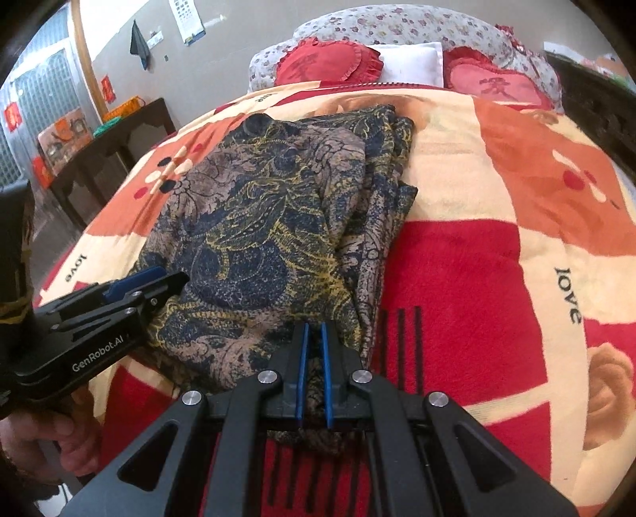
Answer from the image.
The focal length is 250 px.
Query: does the camera sit more than 20 cm from the point at x=167, y=393
Write 1 for yes and 0 for no.
Result: 0
Query: does the camera sit more than 8.8 cm from the point at x=313, y=194
Write 1 for yes and 0 for no.
Result: 1
Query: does the camera sit more than 50 cm from the point at x=450, y=107
Write 1 for yes and 0 for no.
Result: 0
Query: does the camera sit more than 10 cm from the point at x=271, y=421
Write 1 for yes and 0 for no.
Result: 0
Query: does the camera sit more than 6.9 cm from the point at x=251, y=288
Write 1 for yes and 0 for no.
Result: 1
